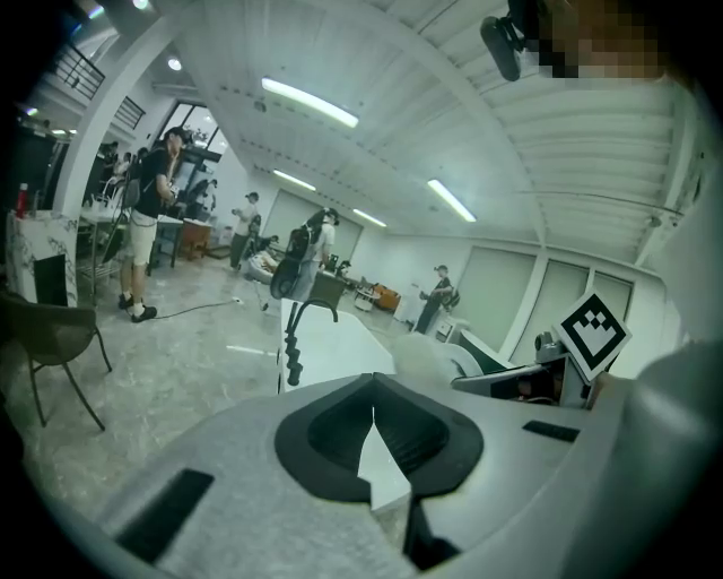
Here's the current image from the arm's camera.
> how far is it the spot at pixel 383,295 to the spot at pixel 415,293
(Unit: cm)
Somewhere around 102.2 cm.
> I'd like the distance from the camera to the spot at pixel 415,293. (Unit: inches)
177.5 in from the camera.
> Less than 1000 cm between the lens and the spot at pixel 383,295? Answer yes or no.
Yes.
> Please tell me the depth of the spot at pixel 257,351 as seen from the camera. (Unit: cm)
It's roughly 137.9 cm from the lens.
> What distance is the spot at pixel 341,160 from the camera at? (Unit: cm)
Depth: 284.9 cm.
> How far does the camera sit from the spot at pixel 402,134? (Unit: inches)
68.5 in from the camera.
